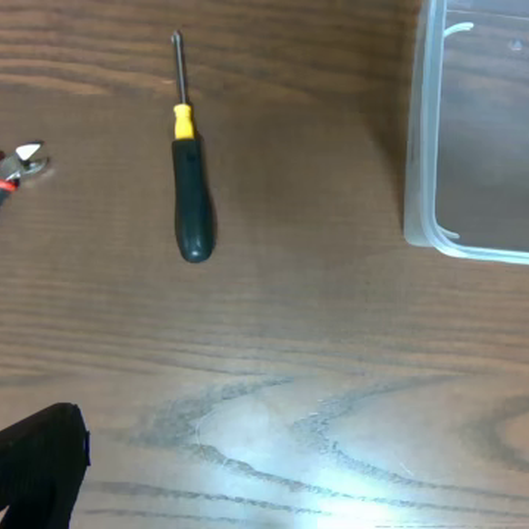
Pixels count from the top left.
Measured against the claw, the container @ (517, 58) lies right.
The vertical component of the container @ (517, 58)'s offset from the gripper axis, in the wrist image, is 5.7 centimeters up.
